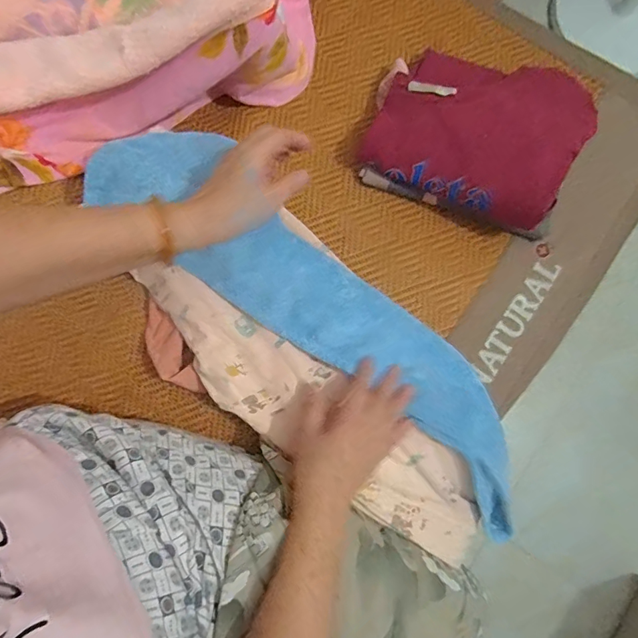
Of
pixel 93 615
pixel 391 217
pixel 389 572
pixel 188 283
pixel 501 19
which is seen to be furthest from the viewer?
pixel 501 19

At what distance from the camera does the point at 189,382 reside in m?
0.50

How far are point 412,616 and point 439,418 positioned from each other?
18.3 cm

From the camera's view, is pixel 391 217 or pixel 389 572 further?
pixel 391 217

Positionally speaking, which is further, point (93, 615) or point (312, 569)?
point (312, 569)

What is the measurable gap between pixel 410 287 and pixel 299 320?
0.500 feet

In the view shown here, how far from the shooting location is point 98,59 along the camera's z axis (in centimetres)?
47.2

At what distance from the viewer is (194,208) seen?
1.256 ft

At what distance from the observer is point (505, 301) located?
1.763ft

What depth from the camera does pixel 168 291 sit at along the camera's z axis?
49.0 centimetres

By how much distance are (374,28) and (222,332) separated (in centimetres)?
45.3

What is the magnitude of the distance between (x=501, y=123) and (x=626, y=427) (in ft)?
3.02

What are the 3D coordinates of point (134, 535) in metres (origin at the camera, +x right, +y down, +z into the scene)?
(-0.141, 0.165, 0.343)

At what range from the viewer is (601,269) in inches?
22.16

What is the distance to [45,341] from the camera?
1.730 feet

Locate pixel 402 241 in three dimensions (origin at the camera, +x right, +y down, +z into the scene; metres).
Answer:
(0.102, -0.094, 0.548)

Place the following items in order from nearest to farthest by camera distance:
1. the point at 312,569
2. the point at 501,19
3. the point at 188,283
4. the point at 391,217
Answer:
the point at 312,569 < the point at 188,283 < the point at 391,217 < the point at 501,19

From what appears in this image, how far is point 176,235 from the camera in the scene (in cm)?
38.1

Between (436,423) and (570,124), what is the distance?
358 millimetres

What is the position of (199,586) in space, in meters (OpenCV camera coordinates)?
(-0.098, 0.219, 0.369)

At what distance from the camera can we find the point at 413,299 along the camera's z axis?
21.06 inches

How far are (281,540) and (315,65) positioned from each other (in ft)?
1.80

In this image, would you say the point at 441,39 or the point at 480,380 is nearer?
the point at 480,380
